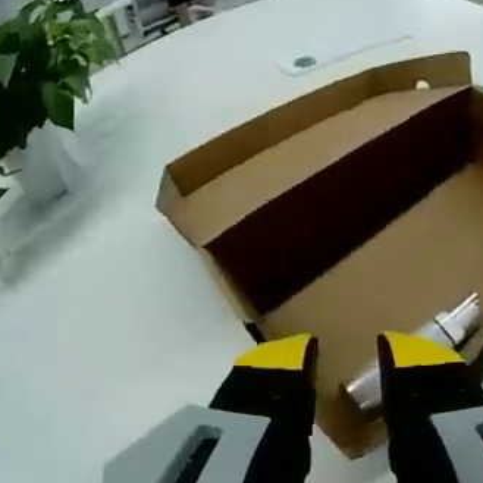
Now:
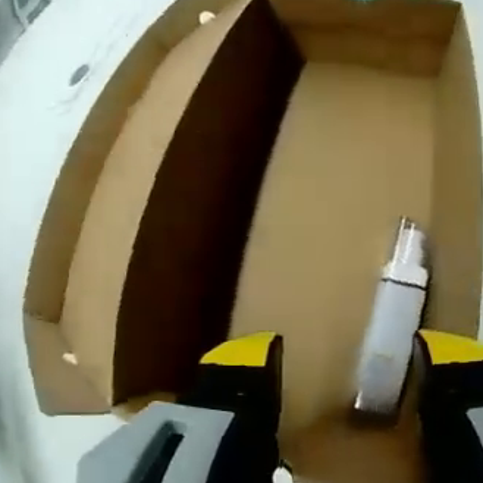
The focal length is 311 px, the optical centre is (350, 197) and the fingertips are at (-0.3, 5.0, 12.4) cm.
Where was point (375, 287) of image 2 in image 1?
[426, 322]
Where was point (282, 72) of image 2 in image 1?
[452, 156]
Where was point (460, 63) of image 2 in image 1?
out of view
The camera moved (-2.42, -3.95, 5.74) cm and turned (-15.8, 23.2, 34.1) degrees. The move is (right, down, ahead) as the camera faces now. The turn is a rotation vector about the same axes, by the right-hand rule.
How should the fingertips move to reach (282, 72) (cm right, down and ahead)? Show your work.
Same point in image 1: (452, 156)
Lens distortion: too large to triangulate
Depth by eye ≈ 25.2 cm
Right of the camera ≈ -5.9 cm
Down from the camera ≈ -10.9 cm
From the fingertips = (right, down, depth) - fingertips = (-5.9, -10.9, 25.2) - (-0.3, 5.0, 12.4) = (-5.6, -15.9, 12.8) cm
Is that point where the fingertips would close? no
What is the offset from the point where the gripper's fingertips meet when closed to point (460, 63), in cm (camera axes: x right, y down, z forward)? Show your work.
Same point in image 1: out of view, so can't triangulate
Depth by eye ≈ 18.6 cm
Right of the camera ≈ 7.4 cm
Down from the camera ≈ -9.0 cm
From the fingertips = (right, down, depth) - fingertips = (7.4, -9.0, 18.6) - (-0.3, 5.0, 12.4) = (7.7, -14.0, 6.2) cm
Is that point where the fingertips would close? no
